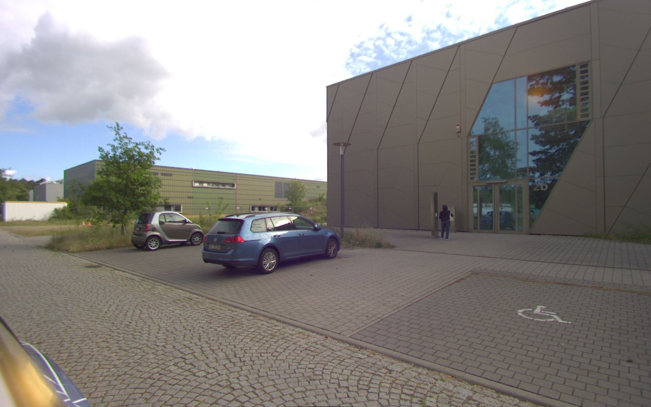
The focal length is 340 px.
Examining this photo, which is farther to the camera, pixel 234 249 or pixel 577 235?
pixel 577 235

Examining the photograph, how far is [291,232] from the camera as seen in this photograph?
30.0ft

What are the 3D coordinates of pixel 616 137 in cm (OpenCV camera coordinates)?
(1207, -257, 1381)

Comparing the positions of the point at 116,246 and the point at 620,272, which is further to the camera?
the point at 116,246

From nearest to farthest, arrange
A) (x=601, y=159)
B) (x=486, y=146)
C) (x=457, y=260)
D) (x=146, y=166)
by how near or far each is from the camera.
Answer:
1. (x=457, y=260)
2. (x=601, y=159)
3. (x=146, y=166)
4. (x=486, y=146)

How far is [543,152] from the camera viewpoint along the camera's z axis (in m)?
36.8

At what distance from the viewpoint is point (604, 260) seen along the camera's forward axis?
29.0ft

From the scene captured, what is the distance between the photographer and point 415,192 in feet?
64.2

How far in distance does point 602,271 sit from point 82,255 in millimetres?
16415

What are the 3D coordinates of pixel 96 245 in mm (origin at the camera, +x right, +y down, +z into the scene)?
(-9451, 1759, 14259)

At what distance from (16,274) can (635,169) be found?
20.8 metres

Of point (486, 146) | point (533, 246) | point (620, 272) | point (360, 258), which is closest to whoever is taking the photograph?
point (620, 272)

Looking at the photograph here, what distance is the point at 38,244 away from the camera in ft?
57.2

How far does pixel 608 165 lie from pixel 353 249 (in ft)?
36.9

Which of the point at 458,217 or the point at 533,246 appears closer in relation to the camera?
the point at 533,246

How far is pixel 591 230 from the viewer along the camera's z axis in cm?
1426

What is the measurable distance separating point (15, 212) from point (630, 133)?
5707cm

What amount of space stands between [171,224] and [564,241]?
15614 mm

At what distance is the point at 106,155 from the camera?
1610cm

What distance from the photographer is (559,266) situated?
833cm

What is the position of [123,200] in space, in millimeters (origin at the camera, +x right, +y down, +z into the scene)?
(-9205, -98, 15796)

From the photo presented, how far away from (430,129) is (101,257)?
1678 centimetres

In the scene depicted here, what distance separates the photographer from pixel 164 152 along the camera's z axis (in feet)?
56.2
